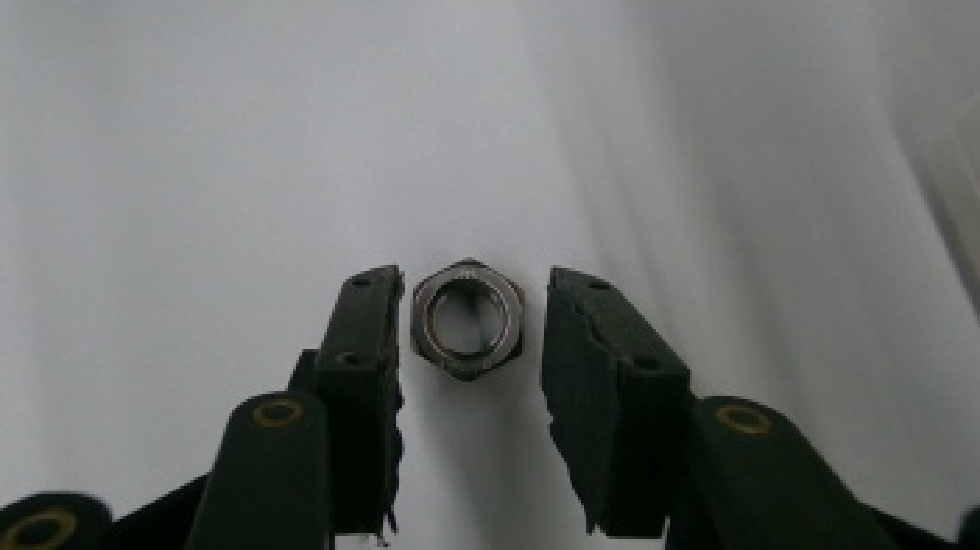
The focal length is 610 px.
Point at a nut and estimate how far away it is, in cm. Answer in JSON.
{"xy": [464, 291], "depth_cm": 12.4}
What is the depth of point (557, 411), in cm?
9.1
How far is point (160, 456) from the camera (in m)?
0.129
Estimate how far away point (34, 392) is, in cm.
13.5
